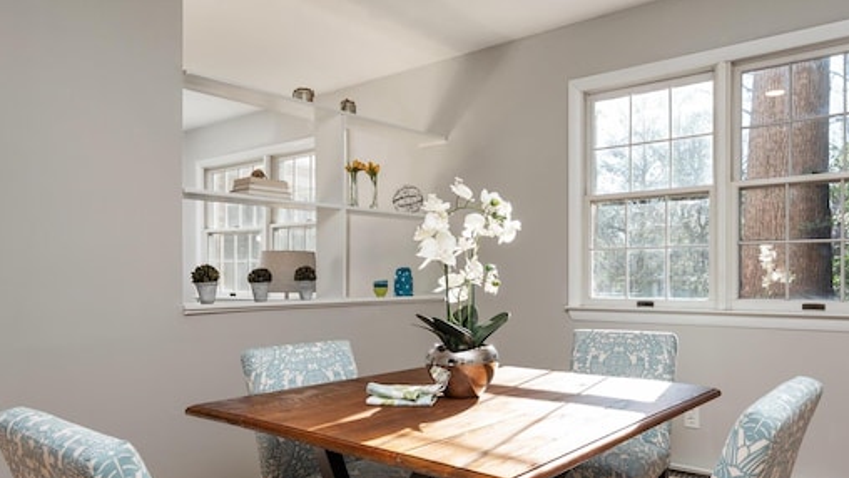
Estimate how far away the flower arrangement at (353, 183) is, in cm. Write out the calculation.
Edges: (356, 159), (356, 206)
Actual size ≈ 29.7 cm
Apparent size = 206 − 159 = 47 px
Focal length ≈ 630 px
Depth = focal length × actual size / apparent size = 630 × 29.7 / 47 = 398.1 cm
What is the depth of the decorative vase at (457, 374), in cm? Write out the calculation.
Edges: (425, 366), (497, 366)
Actual size ≈ 22.4 cm
Apparent size = 497 − 425 = 72 px
Depth = focal length × actual size / apparent size = 630 × 22.4 / 72 = 196.0 cm
